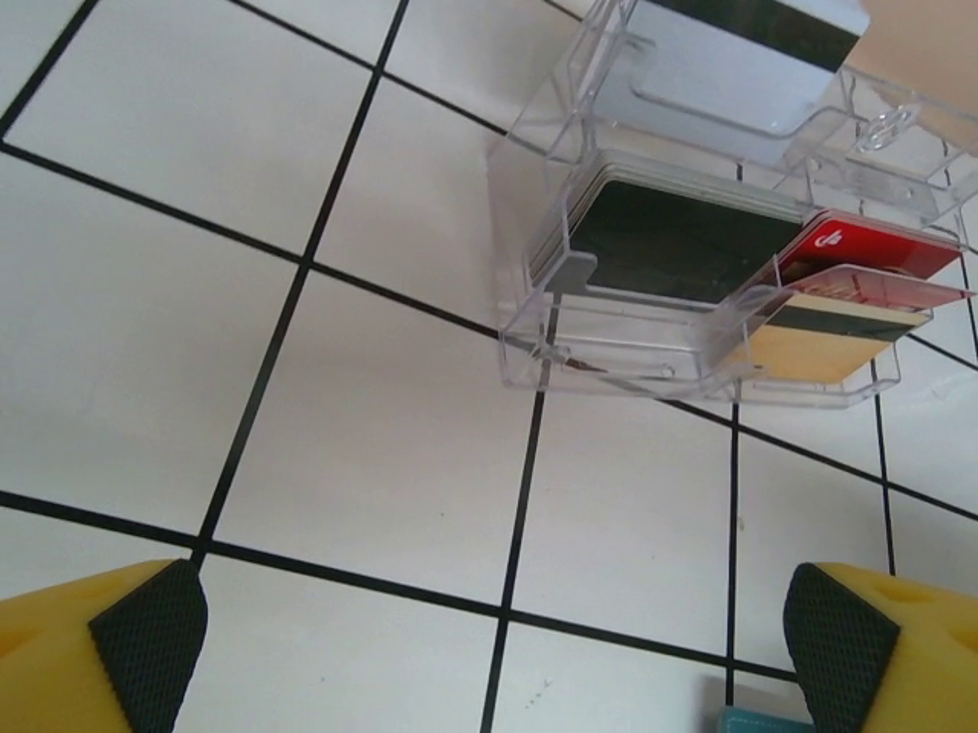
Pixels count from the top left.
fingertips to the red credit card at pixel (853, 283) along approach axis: 0.162 meters
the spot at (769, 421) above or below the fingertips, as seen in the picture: Above
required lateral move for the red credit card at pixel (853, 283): Right
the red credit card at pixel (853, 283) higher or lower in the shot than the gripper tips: Higher
